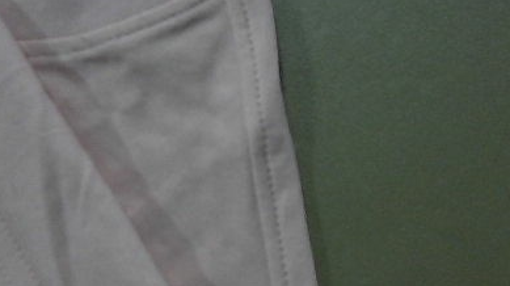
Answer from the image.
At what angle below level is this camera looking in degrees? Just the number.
85

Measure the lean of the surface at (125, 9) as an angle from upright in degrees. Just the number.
89

